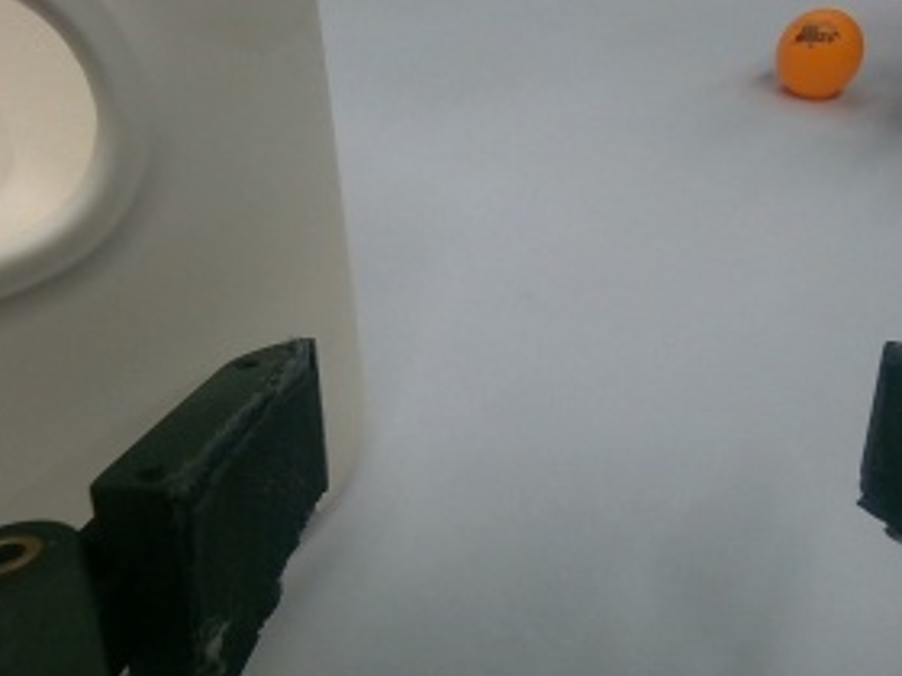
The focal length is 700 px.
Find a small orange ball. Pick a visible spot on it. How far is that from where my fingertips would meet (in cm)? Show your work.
Where the fingertips would meet: pixel (594, 381), depth ≈ 11.4 cm
Small orange ball: pixel (823, 37), depth ≈ 32.8 cm
Ahead = object depth - fingertip depth = 32.8 - 11.4 = 21.4 cm
Right of the fingertips ≈ 12.6 cm
Down from the fingertips ≈ -14.9 cm
Straight-line distance = √(ahead² + right² + down²) = √(21.4² + 12.6² + (-14.9)²) = 29.0 cm
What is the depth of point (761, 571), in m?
0.147
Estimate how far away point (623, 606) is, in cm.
14.0
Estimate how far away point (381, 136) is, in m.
0.307
